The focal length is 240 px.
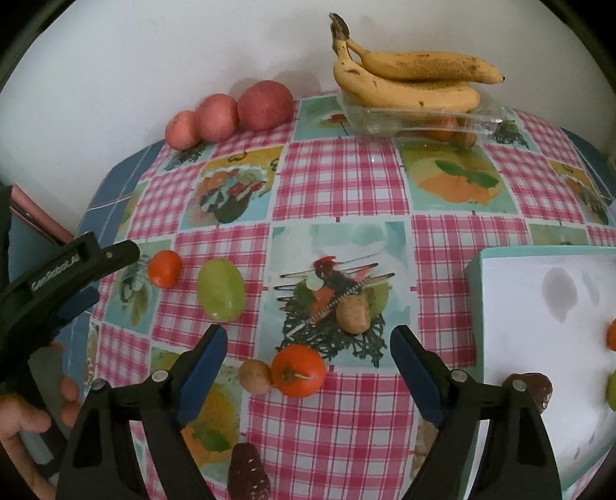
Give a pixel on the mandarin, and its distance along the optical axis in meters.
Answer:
[164, 268], 0.197 meters

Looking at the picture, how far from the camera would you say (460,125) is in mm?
170

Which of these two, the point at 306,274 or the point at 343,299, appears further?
the point at 306,274

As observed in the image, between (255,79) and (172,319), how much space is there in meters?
0.371

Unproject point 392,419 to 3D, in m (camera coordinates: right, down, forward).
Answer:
(0.059, 0.107, 0.129)

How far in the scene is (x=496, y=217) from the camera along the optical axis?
0.158 m

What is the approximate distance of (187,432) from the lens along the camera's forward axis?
0.497ft

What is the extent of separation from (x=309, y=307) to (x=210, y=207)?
0.162m

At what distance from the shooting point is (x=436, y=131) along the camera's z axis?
0.660 ft

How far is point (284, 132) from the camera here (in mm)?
281

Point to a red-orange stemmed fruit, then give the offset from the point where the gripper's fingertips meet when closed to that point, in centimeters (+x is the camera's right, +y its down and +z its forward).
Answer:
(298, 370), offset (-0.6, 2.8, 0.3)

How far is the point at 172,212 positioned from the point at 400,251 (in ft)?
0.873

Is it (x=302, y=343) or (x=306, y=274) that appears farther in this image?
(x=306, y=274)

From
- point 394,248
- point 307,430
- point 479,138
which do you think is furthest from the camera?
point 479,138

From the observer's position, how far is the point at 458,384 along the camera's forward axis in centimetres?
6.1

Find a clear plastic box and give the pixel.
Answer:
[424,119]

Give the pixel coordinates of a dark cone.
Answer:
(248, 473)

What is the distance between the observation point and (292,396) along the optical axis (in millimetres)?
133

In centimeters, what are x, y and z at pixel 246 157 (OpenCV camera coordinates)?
(-7.6, -13.4, 26.8)

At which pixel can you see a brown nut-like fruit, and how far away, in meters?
(353, 314), 0.147 meters

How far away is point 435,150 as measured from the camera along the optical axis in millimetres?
208

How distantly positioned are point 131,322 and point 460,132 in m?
0.427
